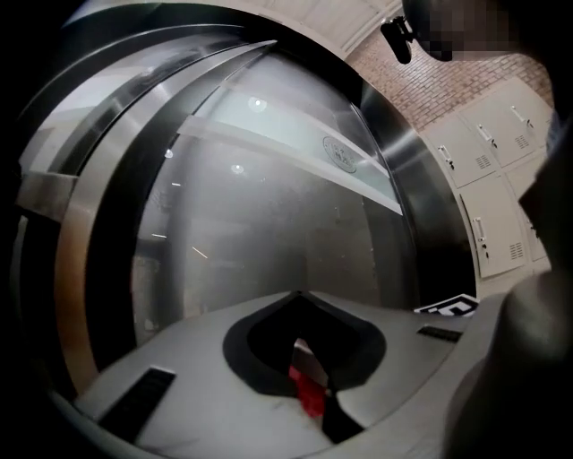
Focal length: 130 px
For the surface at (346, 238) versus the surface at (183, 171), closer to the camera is the surface at (183, 171).
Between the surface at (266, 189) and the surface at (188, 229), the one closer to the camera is the surface at (188, 229).
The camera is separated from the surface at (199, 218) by 12.9 cm.
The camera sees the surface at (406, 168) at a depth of 51.3 cm.
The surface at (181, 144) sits 13.1 cm from the camera.
